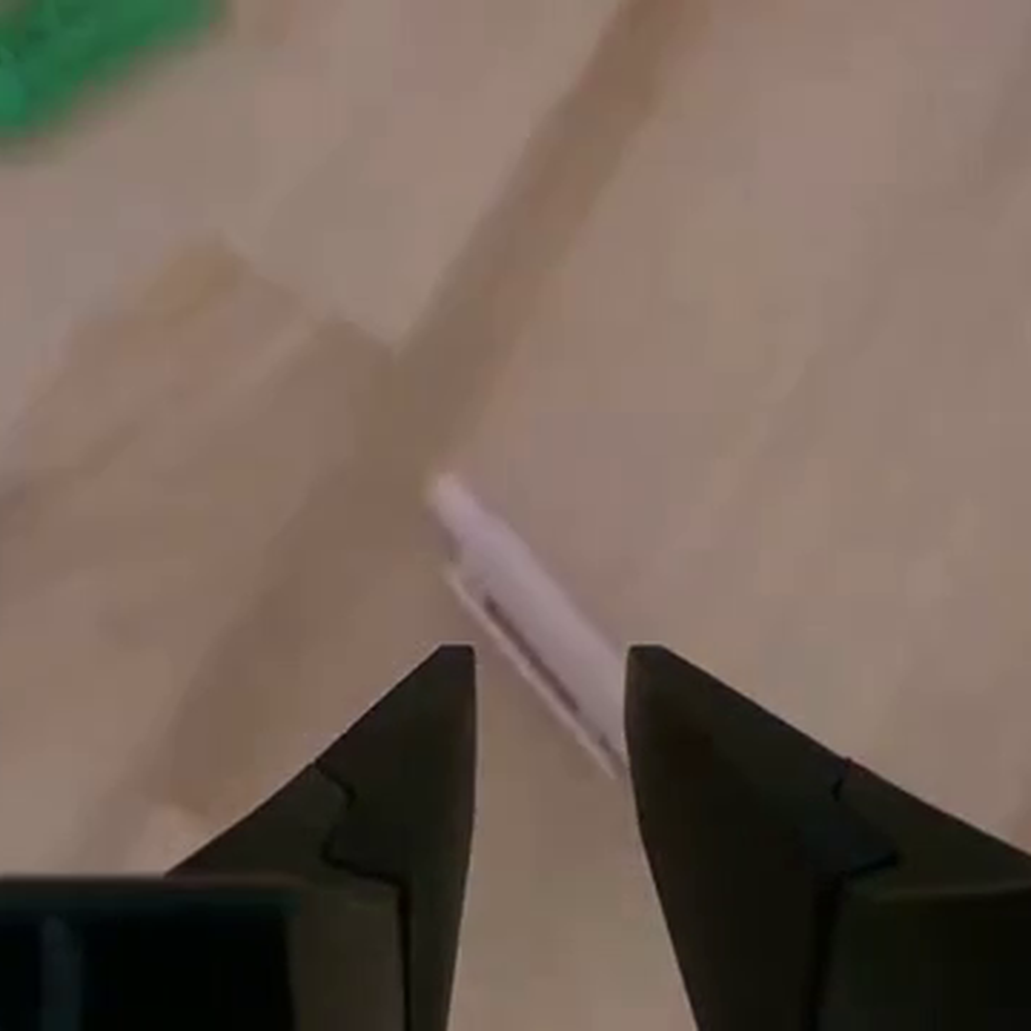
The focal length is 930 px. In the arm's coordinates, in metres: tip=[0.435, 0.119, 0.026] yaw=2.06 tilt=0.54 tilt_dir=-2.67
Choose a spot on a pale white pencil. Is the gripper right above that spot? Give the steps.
Pale white pencil: pixel (528, 614)
Spot straight below the gripper: (546, 685)
Gap right in the image ≈ -0.003 m
Gap up in the image ≈ 0.011 m
Image right, in the arm's axes = (cos(yaw), sin(yaw)) = (cos(2.06), sin(2.06)) = (-0.470, 0.883)
Image up, in the arm's axes = (-sin(yaw), cos(yaw)) = (-0.883, -0.470)
Move = gap right × image right + gap up × image up = -0.003 × (-0.470, 0.883) + 0.011 × (-0.883, -0.470) = (-0.008, -0.008) m
Target = tip + move = (0.435, 0.119) + (-0.008, -0.008) = (0.427, 0.111) m
Distance to move = √((-0.008)² + (-0.008)²) = 0.011 m
Lined up (within 0.02 m)? 0.011 < 0.02, so yes
